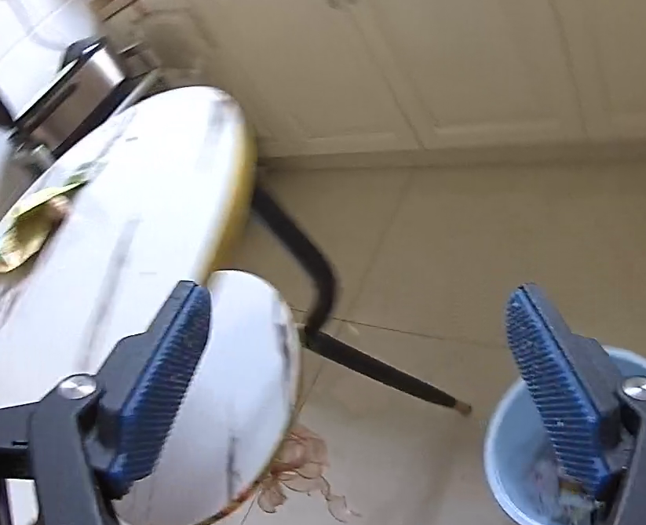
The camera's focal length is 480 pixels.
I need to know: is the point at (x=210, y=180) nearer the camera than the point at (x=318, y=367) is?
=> Yep
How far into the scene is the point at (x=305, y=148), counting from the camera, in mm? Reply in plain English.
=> Estimated at 1369 mm.
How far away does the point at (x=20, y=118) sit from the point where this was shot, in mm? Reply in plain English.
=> About 963 mm.
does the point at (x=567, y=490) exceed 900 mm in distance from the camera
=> Nope
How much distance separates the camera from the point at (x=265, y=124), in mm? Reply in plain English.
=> The camera is 1350 mm from the point at (x=265, y=124).
